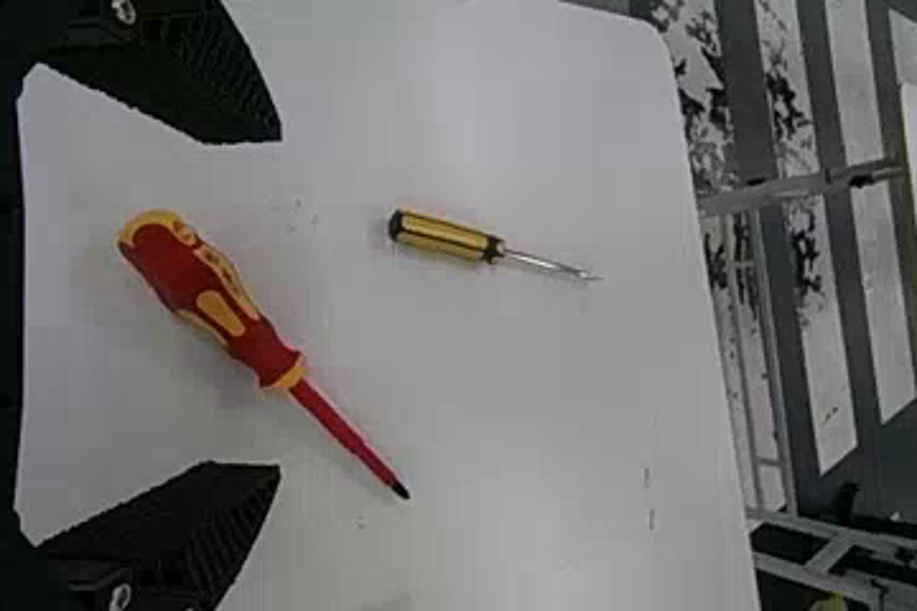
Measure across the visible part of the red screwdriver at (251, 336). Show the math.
Physical size ≈ 19.8 cm
Edge pixels: (133, 218), (409, 494)
Size in pixels = sqrt((409 - 133)^2 + (494 - 218)^2) = 390 px
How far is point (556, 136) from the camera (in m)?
0.42
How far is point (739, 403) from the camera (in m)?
1.94
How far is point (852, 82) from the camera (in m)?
2.76
